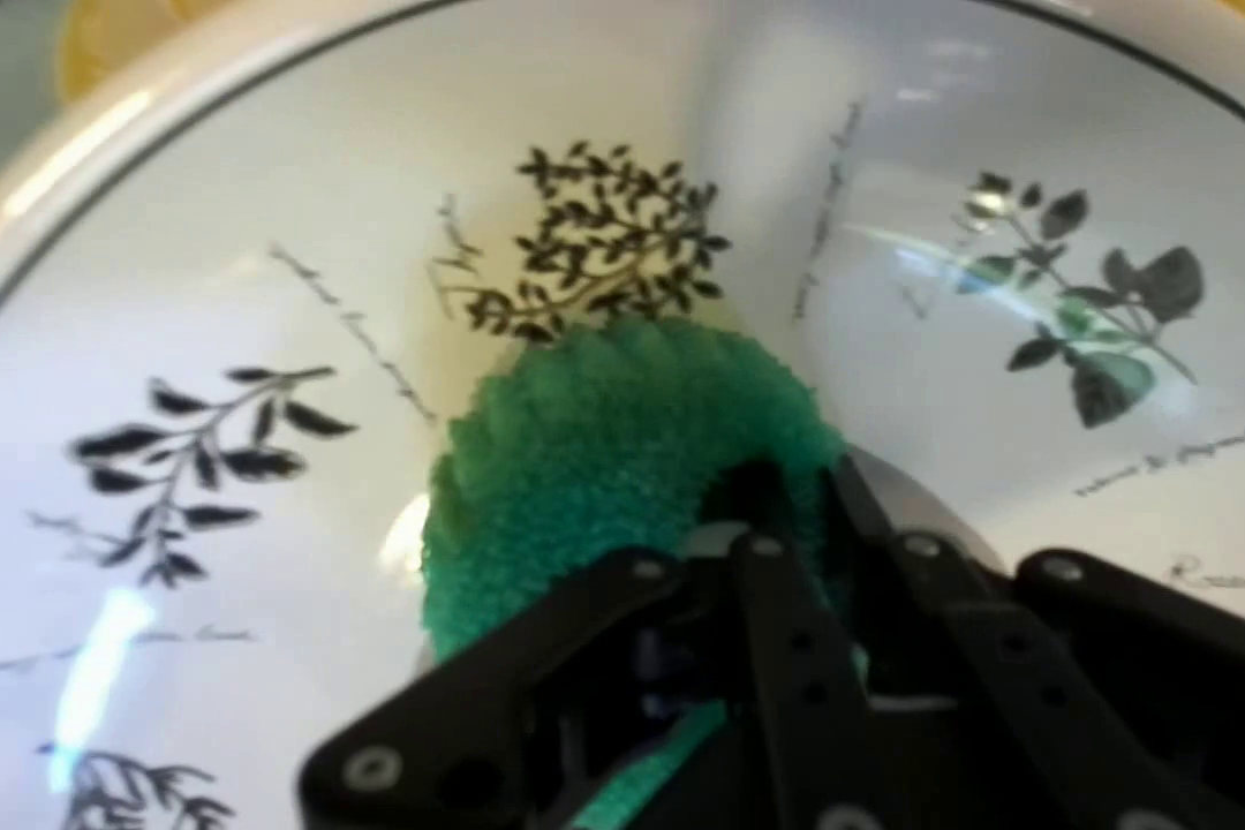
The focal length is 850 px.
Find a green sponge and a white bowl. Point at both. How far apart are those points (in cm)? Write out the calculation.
Green sponge: at (595, 442), depth ≈ 15.0 cm
White bowl: at (226, 232), depth ≈ 14.6 cm
Offset across the image ≈ 7.3 cm
Depth offset = 15.0 - 14.6 = 0.4 cm
Total distance = √(offset across the image² + depth offset²) = √(7.3² + 0.4²) = 7.3 cm
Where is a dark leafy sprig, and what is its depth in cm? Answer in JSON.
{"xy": [165, 462], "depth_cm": 16.9}
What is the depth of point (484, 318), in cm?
17.9
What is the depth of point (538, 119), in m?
0.150
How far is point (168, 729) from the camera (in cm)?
18.6
